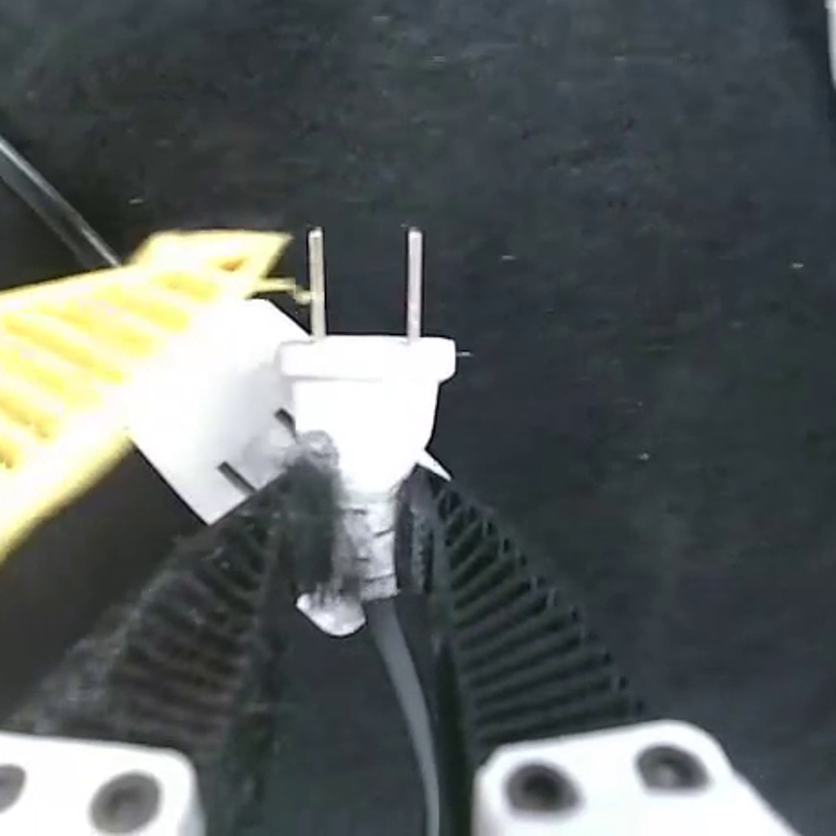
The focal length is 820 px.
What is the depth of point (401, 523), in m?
0.12
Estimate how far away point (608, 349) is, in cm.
12.7
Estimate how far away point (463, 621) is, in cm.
9.6
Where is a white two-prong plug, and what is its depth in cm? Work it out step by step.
Pixel: (365, 390)
Edges: (292, 414), (434, 414)
Size in the image = 434 - 292 = 142 px
Actual size ≈ 2.0 cm
Distance from the camera = focal length * actual size / size in the image = 820 * 2.0 / 142 = 11.5 cm
